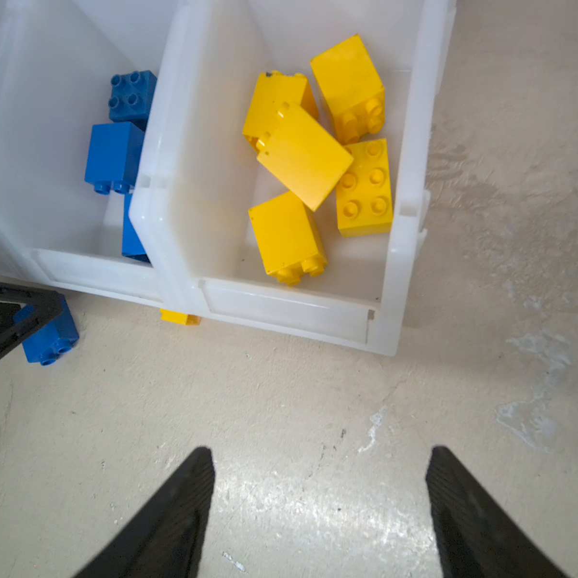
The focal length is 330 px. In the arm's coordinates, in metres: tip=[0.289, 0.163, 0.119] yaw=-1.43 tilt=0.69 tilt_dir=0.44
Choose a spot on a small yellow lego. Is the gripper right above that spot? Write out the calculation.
Small yellow lego: at (282, 219)
Spot straight below the gripper: (359, 408)
Offset right in the picture ≈ -0.035 m
Offset up in the picture ≈ 0.099 m
Picture right, in the arm's axes = (cos(yaw), sin(yaw)) = (cos(-1.43), sin(-1.43)) = (0.140, -0.990)
Picture up, in the arm's axes = (-sin(yaw), cos(yaw)) = (0.990, 0.140)
Move = offset right × picture right + offset up × picture up = -0.035 × (0.140, -0.990) + 0.099 × (0.990, 0.140) = (0.093, 0.049) m
New position = tip + move = (0.289, 0.163) + (0.093, 0.049) = (0.382, 0.212) m
Length of the move = √(0.093² + 0.049²) = 0.105 m
Lined up (within 0.02 m)? 0.105 ≥ 0.02, so no
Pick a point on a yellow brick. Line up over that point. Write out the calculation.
Yellow brick: at (362, 189)
Spot straight below the gripper: (359, 408)
Offset right in the picture ≈ 0.009 m
Offset up in the picture ≈ 0.117 m
Picture right, in the arm's axes = (cos(yaw), sin(yaw)) = (cos(-1.43), sin(-1.43)) = (0.140, -0.990)
Picture up, in the arm's axes = (-sin(yaw), cos(yaw)) = (0.990, 0.140)
Move = offset right × picture right + offset up × picture up = 0.009 × (0.140, -0.990) + 0.117 × (0.990, 0.140) = (0.117, 0.007) m
New position = tip + move = (0.289, 0.163) + (0.117, 0.007) = (0.406, 0.170) m
Length of the move = √(0.117² + 0.007²) = 0.117 m
Lined up before the move (within 0.02 m)? 0.117 ≥ 0.02, so no
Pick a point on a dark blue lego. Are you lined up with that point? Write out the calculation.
Dark blue lego: at (54, 340)
Spot straight below the gripper: (359, 408)
Offset right in the picture ≈ -0.214 m
Offset up in the picture ≈ 0.039 m
Picture right, in the arm's axes = (cos(yaw), sin(yaw)) = (cos(-1.43), sin(-1.43)) = (0.140, -0.990)
Picture up, in the arm's axes = (-sin(yaw), cos(yaw)) = (0.990, 0.140)
Move = offset right × picture right + offset up × picture up = -0.214 × (0.140, -0.990) + 0.039 × (0.990, 0.140) = (0.009, 0.217) m
New position = tip + move = (0.289, 0.163) + (0.009, 0.217) = (0.298, 0.380) m
Length of the move = √(0.009² + 0.217²) = 0.217 m
Lined up (within 0.02 m)? 0.217 ≥ 0.02, so no
